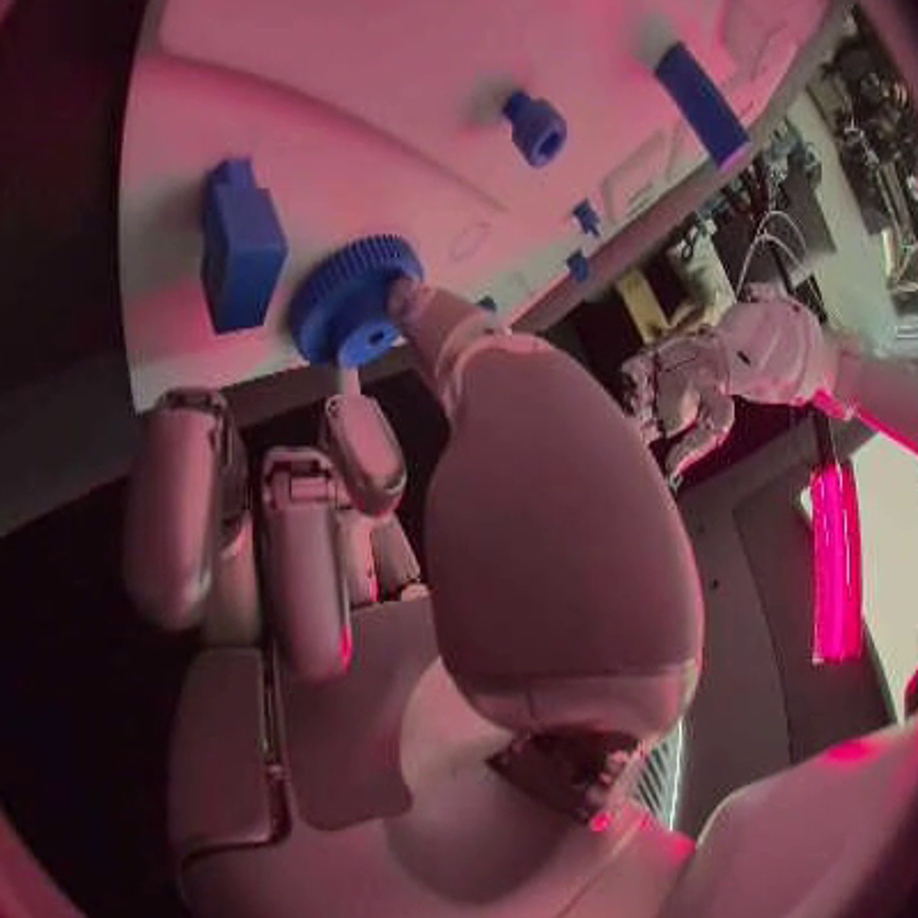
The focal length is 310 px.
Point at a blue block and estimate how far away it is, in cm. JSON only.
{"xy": [244, 246], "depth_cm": 5.0}
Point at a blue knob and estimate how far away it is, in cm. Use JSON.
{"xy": [540, 131], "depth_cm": 6.3}
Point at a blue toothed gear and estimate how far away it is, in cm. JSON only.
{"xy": [340, 313], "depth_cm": 11.5}
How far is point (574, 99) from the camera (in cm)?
8.5
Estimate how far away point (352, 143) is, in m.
0.068
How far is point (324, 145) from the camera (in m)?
0.065
